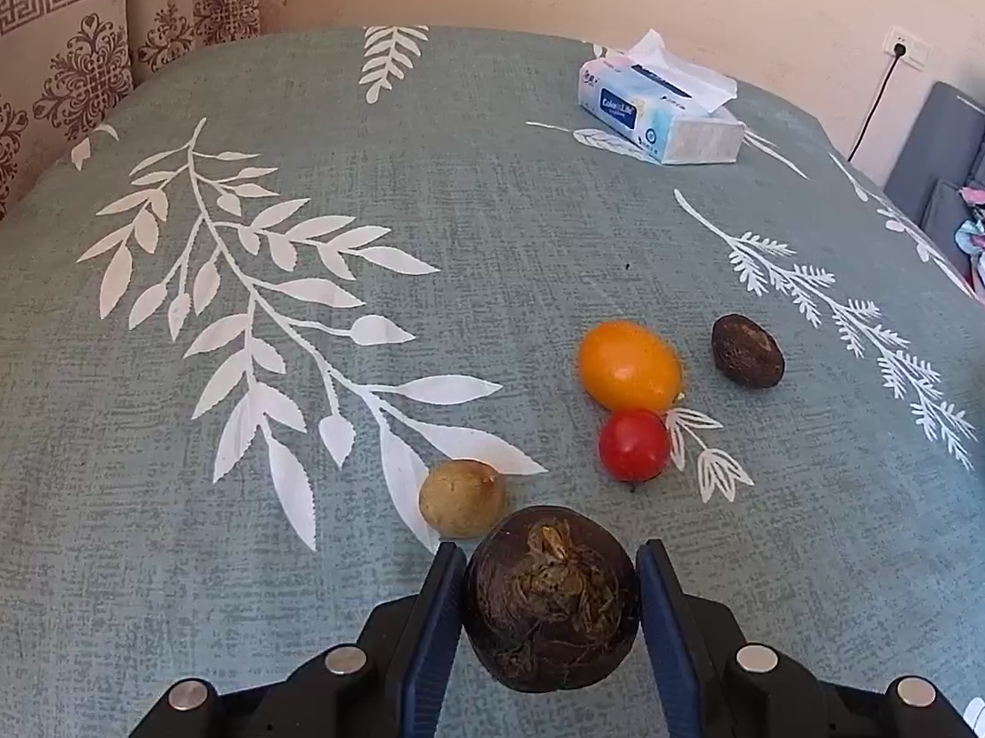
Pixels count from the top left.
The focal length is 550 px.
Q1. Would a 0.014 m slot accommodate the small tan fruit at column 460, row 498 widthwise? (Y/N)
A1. N

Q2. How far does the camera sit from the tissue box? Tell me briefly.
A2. Maybe 0.363 m.

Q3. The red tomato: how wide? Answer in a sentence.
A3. It measures about 0.027 m.

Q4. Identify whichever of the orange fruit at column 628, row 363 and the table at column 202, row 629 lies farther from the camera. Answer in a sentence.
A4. The orange fruit is deeper.

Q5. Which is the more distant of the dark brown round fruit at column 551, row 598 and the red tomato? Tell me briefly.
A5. Looks like the red tomato.

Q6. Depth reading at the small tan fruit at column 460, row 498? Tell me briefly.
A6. Approximately 0.171 m.

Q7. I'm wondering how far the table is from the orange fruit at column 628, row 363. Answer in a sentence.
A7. I'd say 0.182 m.

